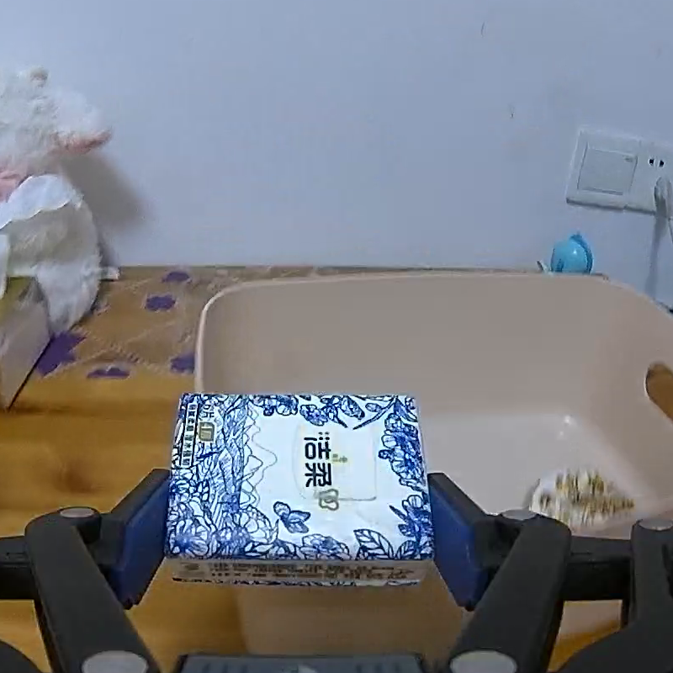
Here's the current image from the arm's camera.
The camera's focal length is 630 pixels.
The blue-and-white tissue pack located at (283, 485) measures 2.3 inches across.
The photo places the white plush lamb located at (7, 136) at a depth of 17.4 inches.
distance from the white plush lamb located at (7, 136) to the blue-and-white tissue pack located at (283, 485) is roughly 16.8 inches
